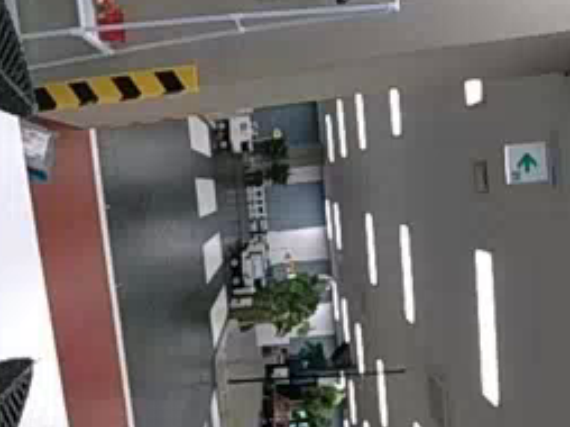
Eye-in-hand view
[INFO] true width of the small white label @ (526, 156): 0.23 meters.
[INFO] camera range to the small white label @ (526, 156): 2.77 meters.
